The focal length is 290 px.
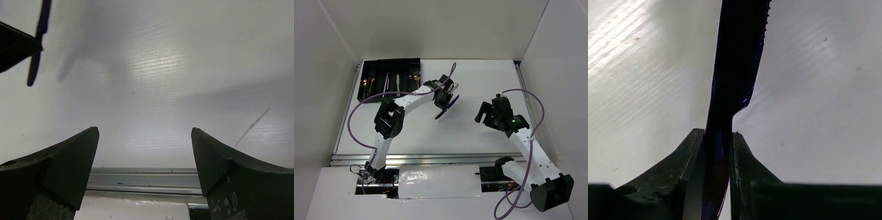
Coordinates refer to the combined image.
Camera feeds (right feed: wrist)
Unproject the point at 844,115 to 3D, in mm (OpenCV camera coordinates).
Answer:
(80, 4, 213)

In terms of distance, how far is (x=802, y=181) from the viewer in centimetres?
23.6

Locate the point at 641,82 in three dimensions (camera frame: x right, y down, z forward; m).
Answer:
(-0.058, -0.017, 0.180)

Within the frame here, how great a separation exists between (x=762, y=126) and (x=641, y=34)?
100 millimetres

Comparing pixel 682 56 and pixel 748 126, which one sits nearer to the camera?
pixel 682 56

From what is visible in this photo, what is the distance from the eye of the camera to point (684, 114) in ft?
0.636

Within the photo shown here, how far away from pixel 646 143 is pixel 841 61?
14.3 centimetres

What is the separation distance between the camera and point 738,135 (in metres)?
0.134

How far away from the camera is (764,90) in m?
0.194

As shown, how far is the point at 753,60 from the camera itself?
0.130m

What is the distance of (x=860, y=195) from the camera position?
34mm

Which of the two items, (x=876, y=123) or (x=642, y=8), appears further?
(x=876, y=123)

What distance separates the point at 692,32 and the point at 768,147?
0.327 ft

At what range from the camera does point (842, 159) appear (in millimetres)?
232

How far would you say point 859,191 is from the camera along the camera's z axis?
34 mm

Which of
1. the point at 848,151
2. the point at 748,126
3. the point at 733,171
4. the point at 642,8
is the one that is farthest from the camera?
the point at 848,151

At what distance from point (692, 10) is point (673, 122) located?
74 mm
